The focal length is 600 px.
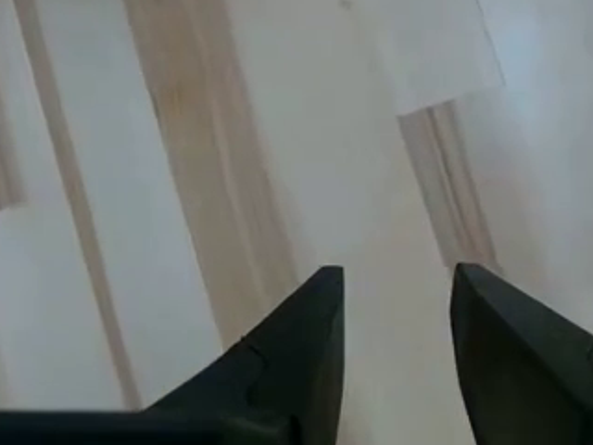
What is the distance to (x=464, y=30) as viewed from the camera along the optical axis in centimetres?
22.0

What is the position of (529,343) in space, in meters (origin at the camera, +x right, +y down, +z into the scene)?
(0.028, 0.015, 0.072)

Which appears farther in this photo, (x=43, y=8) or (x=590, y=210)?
(x=43, y=8)

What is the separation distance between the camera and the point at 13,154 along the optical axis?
247 millimetres

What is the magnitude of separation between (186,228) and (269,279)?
3.8 cm

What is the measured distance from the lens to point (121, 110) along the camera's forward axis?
0.788ft

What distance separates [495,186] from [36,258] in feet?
0.592

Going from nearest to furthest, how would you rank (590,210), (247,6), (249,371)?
(249,371), (590,210), (247,6)

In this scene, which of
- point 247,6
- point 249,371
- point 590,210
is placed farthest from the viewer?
point 247,6

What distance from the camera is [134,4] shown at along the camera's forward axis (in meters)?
0.240

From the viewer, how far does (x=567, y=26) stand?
21.4cm

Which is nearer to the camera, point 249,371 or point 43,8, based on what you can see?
point 249,371

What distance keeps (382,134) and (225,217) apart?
0.068m

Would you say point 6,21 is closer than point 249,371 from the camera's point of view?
No

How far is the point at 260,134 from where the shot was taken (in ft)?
0.759

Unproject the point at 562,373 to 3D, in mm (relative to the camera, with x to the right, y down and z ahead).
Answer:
(29, 17, 64)

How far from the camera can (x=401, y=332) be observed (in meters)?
0.222

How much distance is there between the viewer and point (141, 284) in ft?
0.781

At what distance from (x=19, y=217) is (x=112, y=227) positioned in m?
0.039

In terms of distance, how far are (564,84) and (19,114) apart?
8.41 inches

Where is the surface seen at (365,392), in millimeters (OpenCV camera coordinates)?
(26, 63, 224)

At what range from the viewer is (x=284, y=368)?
0.068 meters

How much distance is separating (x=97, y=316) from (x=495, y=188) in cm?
16.0
